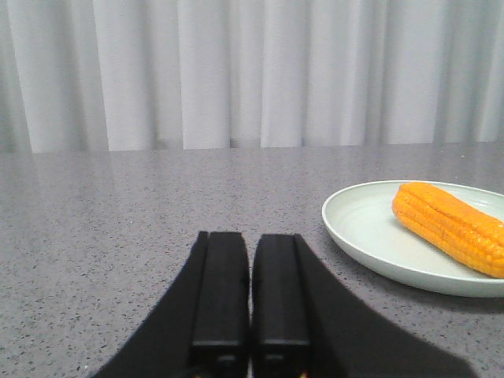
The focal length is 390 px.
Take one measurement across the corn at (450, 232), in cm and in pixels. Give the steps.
Actual size ~ 4.5 cm
Opposite edges: (442, 250), (466, 204)
Size in pixels = sqrt((466 - 442)**2 + (250 - 204)**2) = 52 px
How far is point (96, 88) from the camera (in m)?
0.699
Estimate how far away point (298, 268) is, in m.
0.096
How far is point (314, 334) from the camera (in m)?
0.074
